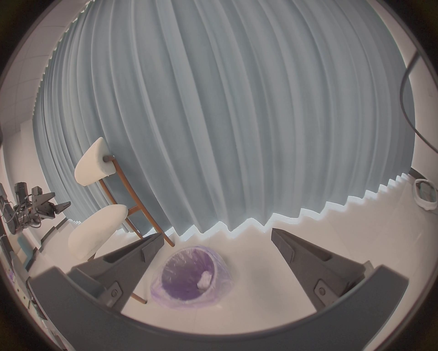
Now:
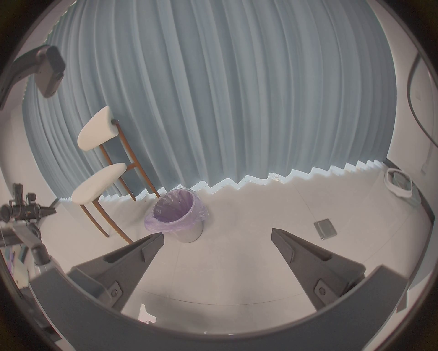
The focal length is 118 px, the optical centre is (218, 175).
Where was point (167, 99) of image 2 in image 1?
[174, 126]
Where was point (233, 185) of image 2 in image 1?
[259, 227]
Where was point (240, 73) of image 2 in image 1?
[267, 88]
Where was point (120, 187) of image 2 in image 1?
[126, 225]
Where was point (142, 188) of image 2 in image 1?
[150, 227]
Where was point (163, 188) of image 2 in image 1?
[173, 228]
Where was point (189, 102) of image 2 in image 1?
[201, 129]
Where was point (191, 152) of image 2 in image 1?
[207, 189]
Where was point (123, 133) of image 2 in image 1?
[122, 171]
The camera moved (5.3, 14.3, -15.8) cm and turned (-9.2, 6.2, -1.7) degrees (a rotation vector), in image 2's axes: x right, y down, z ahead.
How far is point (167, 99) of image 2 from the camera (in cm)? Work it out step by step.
Match in image 1: (174, 126)
Lens distortion: too large to triangulate
Estimated depth ≈ 61.4 cm
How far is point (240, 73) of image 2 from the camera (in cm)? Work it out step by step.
Match in image 1: (267, 88)
Lens distortion: too large to triangulate
Estimated depth ≈ 50.5 cm
